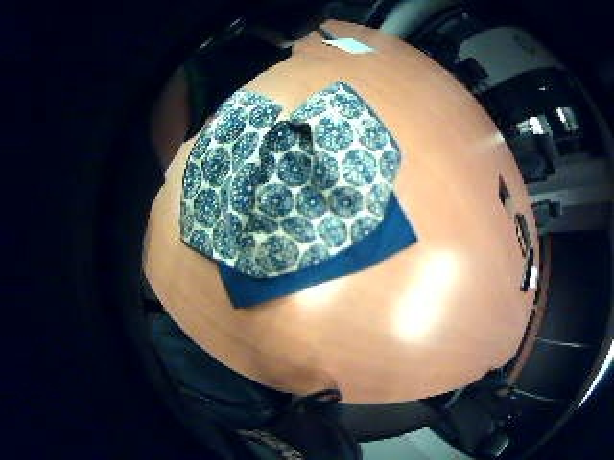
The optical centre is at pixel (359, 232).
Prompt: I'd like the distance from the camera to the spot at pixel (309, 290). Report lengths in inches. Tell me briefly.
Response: Close to 5.3 inches.

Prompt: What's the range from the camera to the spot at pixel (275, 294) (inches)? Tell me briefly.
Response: It's 4.9 inches away.

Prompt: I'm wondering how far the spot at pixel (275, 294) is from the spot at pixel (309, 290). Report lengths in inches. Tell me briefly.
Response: My estimate is 1.3 inches.

